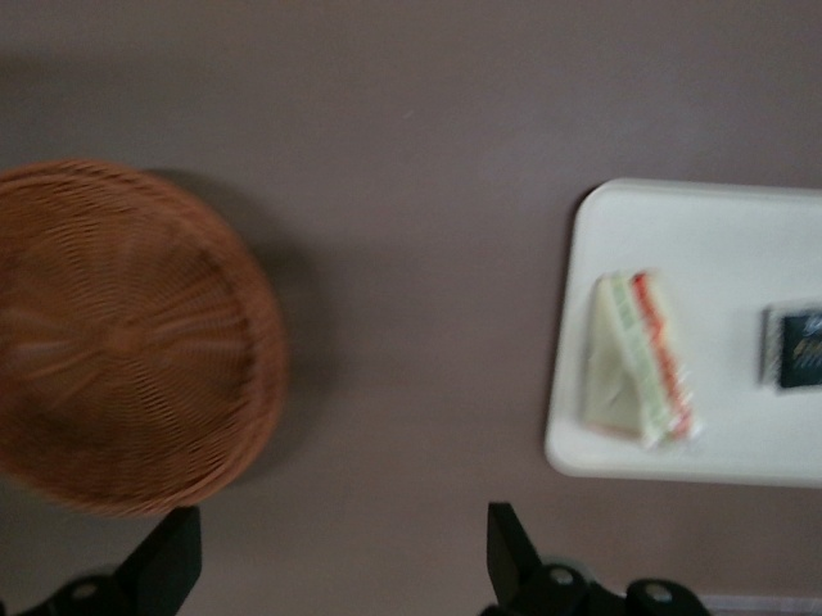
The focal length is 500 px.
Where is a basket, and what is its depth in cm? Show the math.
Pixel: (123, 335)
Endpoints: (143, 172), (143, 512)
Size in the image = 512 - 172 = 340 px
Actual size ~ 28.1 cm
Distance = focal length * actual size / size in the image = 500 * 28.1 / 340 = 41.3 cm
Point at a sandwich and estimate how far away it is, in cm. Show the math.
Pixel: (637, 358)
Endpoints: (601, 279), (648, 448)
Size in the image = sqrt((648 - 601)**2 + (448 - 279)**2) = 175 px
Actual size ~ 15.7 cm
Distance = focal length * actual size / size in the image = 500 * 15.7 / 175 = 44.9 cm
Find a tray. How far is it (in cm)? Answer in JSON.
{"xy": [718, 231], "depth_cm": 42.2}
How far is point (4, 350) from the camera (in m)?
0.433
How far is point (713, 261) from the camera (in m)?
0.428
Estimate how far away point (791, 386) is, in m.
0.440
